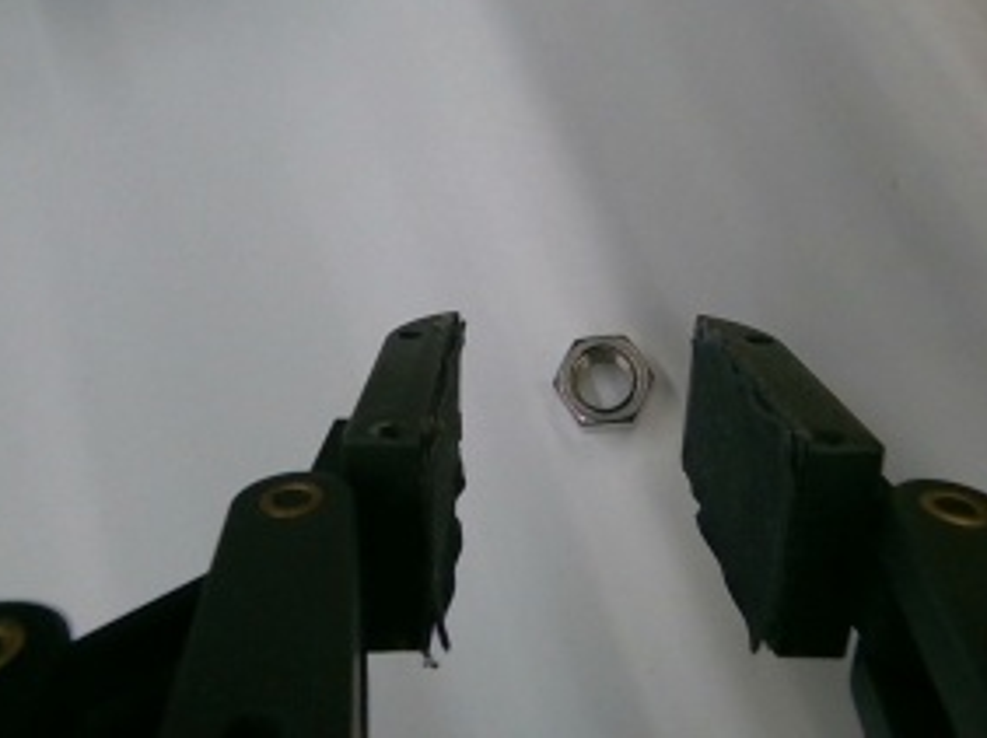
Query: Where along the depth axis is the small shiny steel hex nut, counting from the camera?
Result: Around 183mm
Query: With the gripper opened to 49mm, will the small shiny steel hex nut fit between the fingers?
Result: Yes
